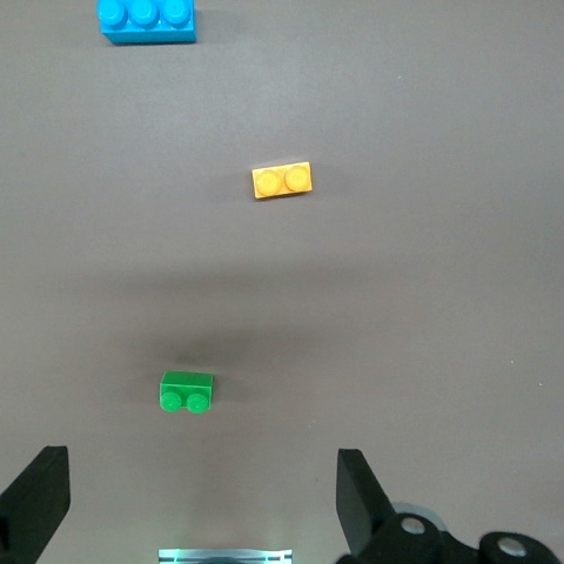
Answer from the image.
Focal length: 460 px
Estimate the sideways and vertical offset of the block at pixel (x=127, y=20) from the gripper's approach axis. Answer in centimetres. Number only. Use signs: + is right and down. [-9.7, -30.3]
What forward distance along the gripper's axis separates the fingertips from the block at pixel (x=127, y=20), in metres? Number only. 0.317
